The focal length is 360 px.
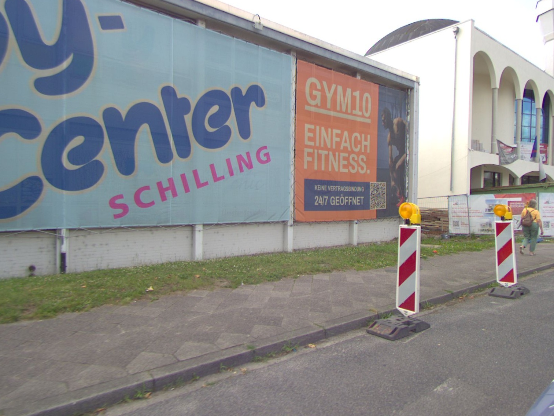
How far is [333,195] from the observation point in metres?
15.0

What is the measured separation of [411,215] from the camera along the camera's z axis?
18226mm

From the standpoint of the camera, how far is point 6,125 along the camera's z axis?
27.1 ft

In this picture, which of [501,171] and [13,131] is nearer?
[13,131]

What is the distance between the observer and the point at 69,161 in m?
9.02

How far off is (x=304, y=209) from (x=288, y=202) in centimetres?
85

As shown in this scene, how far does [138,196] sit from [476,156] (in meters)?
20.6

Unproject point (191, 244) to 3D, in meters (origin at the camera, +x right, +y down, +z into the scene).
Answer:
(-2.71, 1.13, 11.57)

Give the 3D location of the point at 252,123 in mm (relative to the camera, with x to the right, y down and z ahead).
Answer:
(-838, -2808, 12458)

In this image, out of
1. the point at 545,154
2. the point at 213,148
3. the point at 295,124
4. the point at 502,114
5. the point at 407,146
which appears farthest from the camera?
the point at 545,154

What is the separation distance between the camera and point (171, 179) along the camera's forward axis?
10.7 m

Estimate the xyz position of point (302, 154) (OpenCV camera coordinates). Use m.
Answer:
(1.00, -1.96, 13.89)

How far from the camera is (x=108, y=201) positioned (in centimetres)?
972

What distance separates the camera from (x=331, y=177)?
1488 cm

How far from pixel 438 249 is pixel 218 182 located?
22.4 ft

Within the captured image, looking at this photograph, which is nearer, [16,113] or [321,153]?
[16,113]

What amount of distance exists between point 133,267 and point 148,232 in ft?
3.53

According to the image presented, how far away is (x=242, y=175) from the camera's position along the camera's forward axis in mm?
12250

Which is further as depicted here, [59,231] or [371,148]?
[371,148]

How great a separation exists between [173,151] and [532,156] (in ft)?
109

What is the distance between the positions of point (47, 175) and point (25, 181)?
472 millimetres

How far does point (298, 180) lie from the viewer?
13.8 m

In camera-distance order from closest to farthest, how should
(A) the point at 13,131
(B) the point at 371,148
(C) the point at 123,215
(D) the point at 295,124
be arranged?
(A) the point at 13,131 < (C) the point at 123,215 < (D) the point at 295,124 < (B) the point at 371,148
